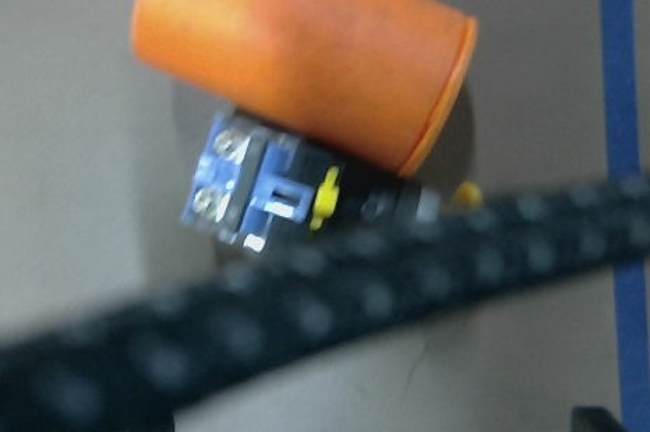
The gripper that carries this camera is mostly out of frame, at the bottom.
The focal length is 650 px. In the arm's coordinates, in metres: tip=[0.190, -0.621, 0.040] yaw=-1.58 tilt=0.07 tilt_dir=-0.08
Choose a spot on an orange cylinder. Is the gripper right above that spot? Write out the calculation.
Orange cylinder: pixel (324, 48)
Where the gripper would land: (357, 366)
Error right in the picture ~ -0.009 m
Error up in the picture ~ 0.093 m
Picture right, in the arm's axes = (cos(yaw), sin(yaw)) = (cos(-1.58), sin(-1.58)) = (-0.009, -1.000)
Picture up, in the arm's axes = (-sin(yaw), cos(yaw)) = (1.000, -0.009)
Move = error right * picture right + error up * picture up = -0.009 * (-0.009, -1.000) + 0.093 * (1.000, -0.009) = (0.093, 0.008) m
Goal = tip + move = (0.190, -0.621) + (0.093, 0.008) = (0.283, -0.613) m
Length of the move = sqrt(0.093**2 + 0.008**2) = 0.093 m
Lined up (within 0.02 m)? 0.093 >= 0.02, so no
